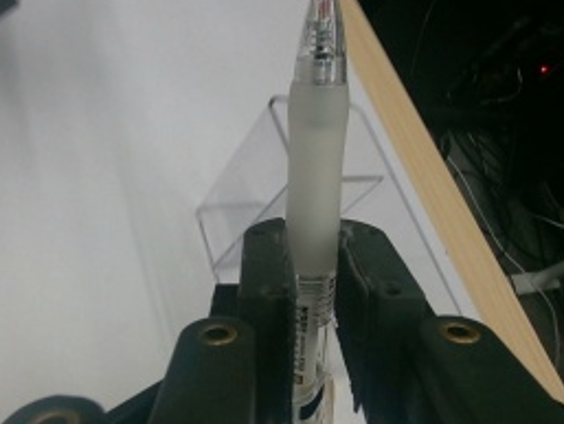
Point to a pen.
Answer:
(314, 148)

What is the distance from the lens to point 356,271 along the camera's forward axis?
0.282 ft

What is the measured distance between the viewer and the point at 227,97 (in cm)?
36.4

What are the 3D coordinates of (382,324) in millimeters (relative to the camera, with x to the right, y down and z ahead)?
(16, 18, 76)

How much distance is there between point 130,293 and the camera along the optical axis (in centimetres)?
24.9

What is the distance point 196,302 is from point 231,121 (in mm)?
146

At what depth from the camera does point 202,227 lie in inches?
11.53

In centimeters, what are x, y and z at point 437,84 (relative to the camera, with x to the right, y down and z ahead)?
(49.1, -40.1, 153.6)

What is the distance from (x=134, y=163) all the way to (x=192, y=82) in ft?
0.31

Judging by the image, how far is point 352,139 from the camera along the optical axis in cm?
25.0

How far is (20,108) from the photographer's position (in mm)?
273

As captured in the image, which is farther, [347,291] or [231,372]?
[347,291]

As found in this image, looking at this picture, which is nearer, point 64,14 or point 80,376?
point 80,376

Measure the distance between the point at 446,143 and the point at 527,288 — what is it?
57.7cm

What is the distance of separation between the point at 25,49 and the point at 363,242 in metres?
0.29

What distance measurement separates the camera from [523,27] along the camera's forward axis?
1.57 metres

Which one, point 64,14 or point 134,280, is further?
point 64,14

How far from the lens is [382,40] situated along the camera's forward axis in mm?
1601
